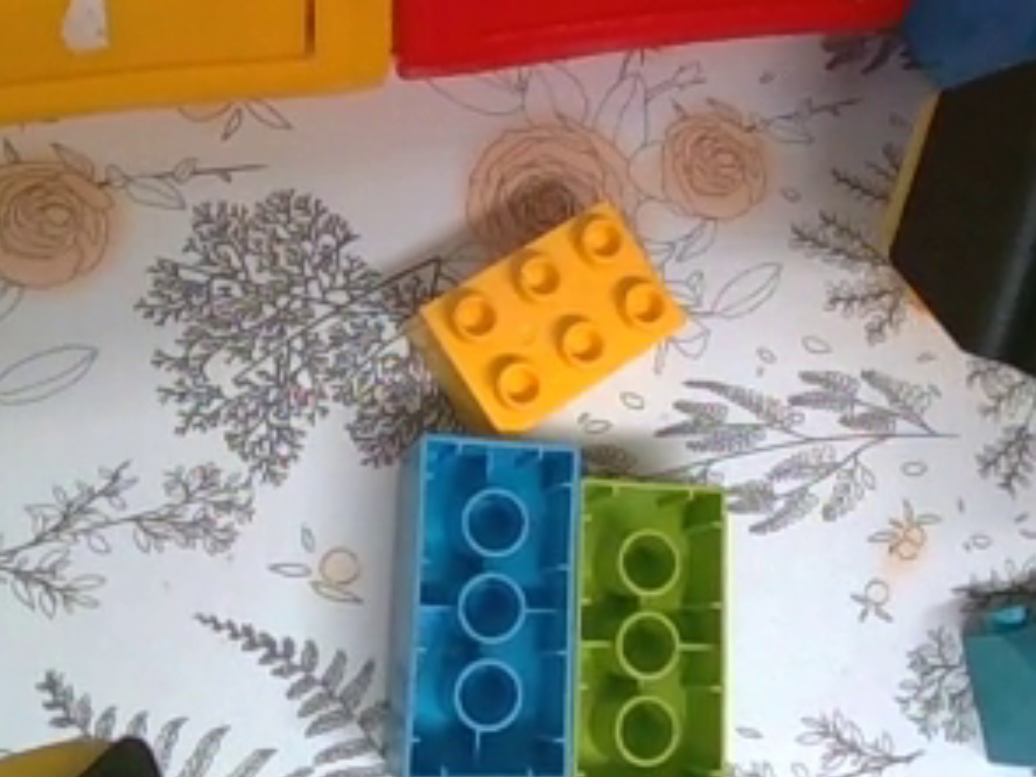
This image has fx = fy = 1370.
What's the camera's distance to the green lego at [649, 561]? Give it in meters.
0.277 m

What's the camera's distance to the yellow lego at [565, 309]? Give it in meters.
0.279 m

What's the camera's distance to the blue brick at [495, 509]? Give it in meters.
0.267 m

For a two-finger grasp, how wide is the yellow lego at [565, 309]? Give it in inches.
1.2 in

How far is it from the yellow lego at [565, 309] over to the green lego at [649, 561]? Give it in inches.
2.1 in

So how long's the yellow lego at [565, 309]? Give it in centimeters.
5.0 cm

